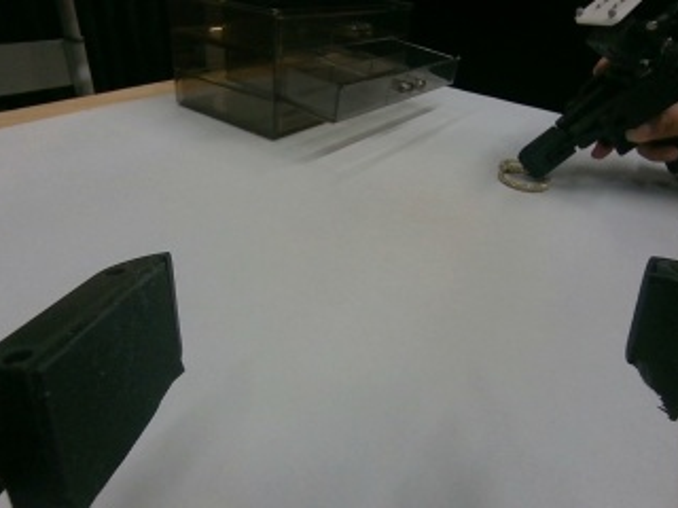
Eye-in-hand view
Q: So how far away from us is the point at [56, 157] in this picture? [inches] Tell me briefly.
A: Measured from the camera, the point at [56, 157] is 13.9 in away.
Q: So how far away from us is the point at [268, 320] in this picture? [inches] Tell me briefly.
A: Measured from the camera, the point at [268, 320] is 8.9 in away.
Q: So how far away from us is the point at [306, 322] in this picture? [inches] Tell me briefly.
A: Measured from the camera, the point at [306, 322] is 8.9 in away.
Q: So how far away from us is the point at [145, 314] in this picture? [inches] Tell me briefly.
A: Measured from the camera, the point at [145, 314] is 3.3 in away.
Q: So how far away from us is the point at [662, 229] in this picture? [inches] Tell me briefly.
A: Measured from the camera, the point at [662, 229] is 13.2 in away.
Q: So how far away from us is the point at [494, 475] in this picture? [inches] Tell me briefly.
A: Measured from the camera, the point at [494, 475] is 6.5 in away.
